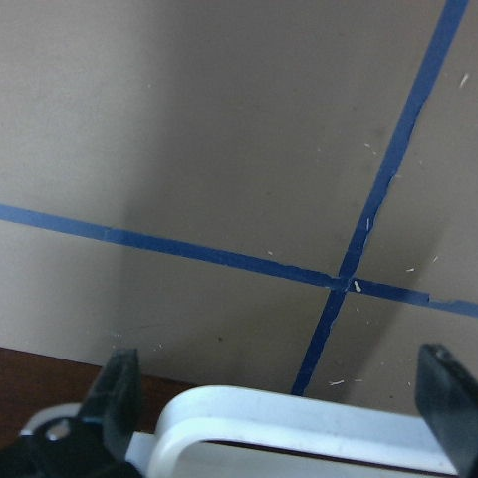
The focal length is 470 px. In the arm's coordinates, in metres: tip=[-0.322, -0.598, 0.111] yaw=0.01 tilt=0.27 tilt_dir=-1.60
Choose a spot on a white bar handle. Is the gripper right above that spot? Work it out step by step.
White bar handle: at (317, 423)
Going straight down, the gripper lands at: (278, 350)
Error right in the picture ~ 0.010 m
Error up in the picture ~ 0.002 m
Picture right, in the arm's axes = (cos(yaw), sin(yaw)) = (cos(0.01), sin(0.01)) = (1.000, 0.010)
Picture up, in the arm's axes = (-sin(yaw), cos(yaw)) = (-0.010, 1.000)
Move = error right * picture right + error up * picture up = 0.010 * (1.000, 0.010) + 0.002 * (-0.010, 1.000) = (0.010, 0.002) m
New position = tip + move = (-0.322, -0.598) + (0.010, 0.002) = (-0.312, -0.596) m
Distance to move = sqrt(0.010**2 + 0.002**2) = 0.010 m
Lined up (within 0.02 m)? 0.010 < 0.02, so yes
